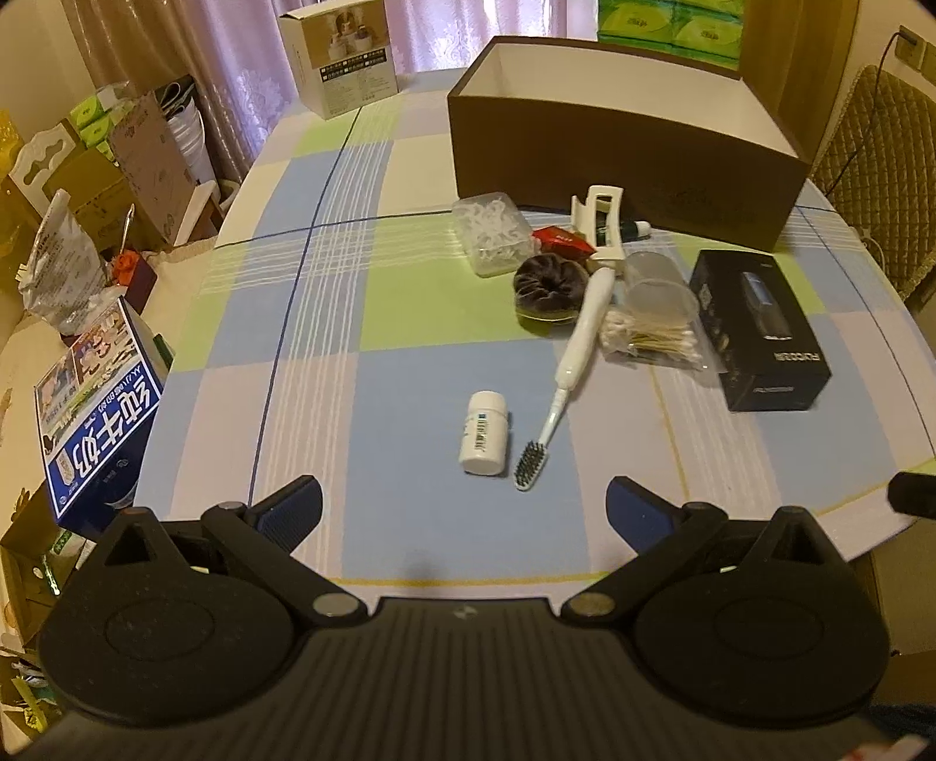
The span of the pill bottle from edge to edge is 27 mm.
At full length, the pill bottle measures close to 53 mm.
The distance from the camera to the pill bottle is 263 mm.
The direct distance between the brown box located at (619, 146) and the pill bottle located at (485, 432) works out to 274 mm.
